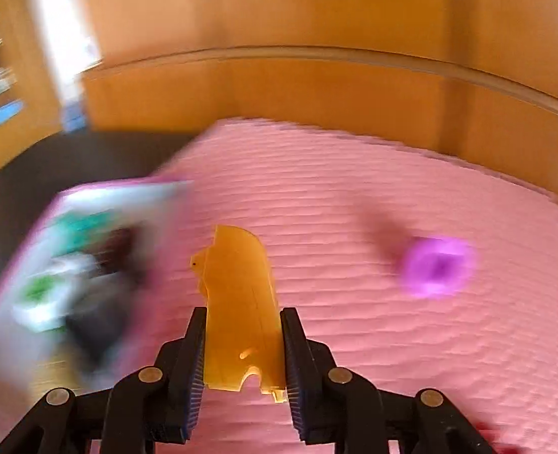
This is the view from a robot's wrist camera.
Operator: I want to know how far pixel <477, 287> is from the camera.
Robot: Around 244 mm.
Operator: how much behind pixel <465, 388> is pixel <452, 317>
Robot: About 46 mm.
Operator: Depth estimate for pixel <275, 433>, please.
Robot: Roughly 172 mm from the viewpoint.
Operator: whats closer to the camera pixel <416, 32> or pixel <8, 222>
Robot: Pixel <416, 32>, it seems.
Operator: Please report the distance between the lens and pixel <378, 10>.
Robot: 317 mm, roughly.
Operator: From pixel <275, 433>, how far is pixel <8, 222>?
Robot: Straight line: 604 mm.
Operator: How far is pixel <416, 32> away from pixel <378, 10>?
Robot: Straight line: 56 mm.
